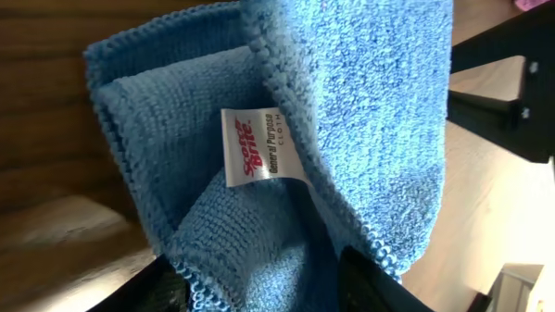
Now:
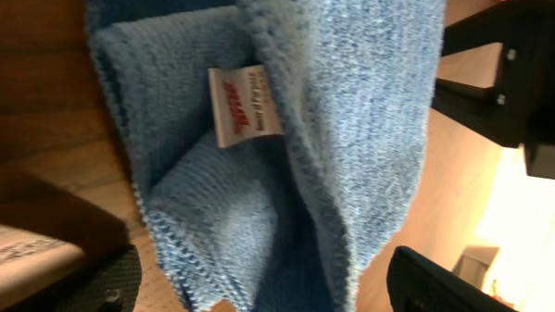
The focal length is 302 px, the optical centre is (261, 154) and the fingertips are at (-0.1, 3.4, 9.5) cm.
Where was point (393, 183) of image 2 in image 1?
[409, 208]
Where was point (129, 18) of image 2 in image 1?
[128, 71]
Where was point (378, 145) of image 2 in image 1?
[389, 171]
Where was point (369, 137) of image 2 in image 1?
[380, 164]
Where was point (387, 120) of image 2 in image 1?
[399, 146]
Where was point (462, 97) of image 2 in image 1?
[485, 111]
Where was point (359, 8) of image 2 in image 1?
[366, 39]
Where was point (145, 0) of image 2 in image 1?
[143, 52]
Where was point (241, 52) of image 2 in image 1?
[240, 94]
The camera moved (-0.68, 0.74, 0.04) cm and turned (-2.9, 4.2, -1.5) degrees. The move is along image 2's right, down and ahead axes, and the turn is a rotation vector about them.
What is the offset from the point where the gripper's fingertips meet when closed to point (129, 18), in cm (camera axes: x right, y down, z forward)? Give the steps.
Same point in image 1: (128, 71)
Lens distortion: small
Corrected for the turn = (128, 71) rotated by (2.9, -4.2, 1.5) degrees = (101, 47)
Disparity in y = 47 - 18 = 29 px
Pixels from centre = 47 - 154 = -107 px
Depth = (focal length * move down - pixels from centre * move ahead) / disparity = (302 * 0.74 - (-107) * 0.04) / 29 = (223.48 - (-4.28)) / 29 = 227.76 / 29 = 7.9 cm
Right of the camera = (x - centre x) * depth / focal length = (129 - 261) * 7.9 / 302 = -3.5 cm
Down from the camera = (y - centre y) * depth / focal length = (18 - 154) * 7.9 / 302 = -3.6 cm
From the fingertips = (right, down, depth) - fingertips = (-3.5, -3.6, 7.9) - (-0.1, 3.4, 9.5) = (-3.4, -7.0, -1.6) cm
Between the fingers? no
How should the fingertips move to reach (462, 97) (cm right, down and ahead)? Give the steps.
Same point in image 1: (485, 111)
Lens distortion: small
Corrected for the turn = (485, 111) rotated by (2.9, -4.2, 1.5) degrees = (455, 103)
Disparity in x = 455 - 462 = -7 px, too small to triangulate
Depth by eye: about 16.3 cm
Right of the camera: about 11.0 cm
Down from the camera: about -3.1 cm
From the fingertips = (right, down, depth) - fingertips = (11.0, -3.1, 16.3) - (-0.1, 3.4, 9.5) = (11.1, -6.5, 6.8) cm
Between the fingers? no
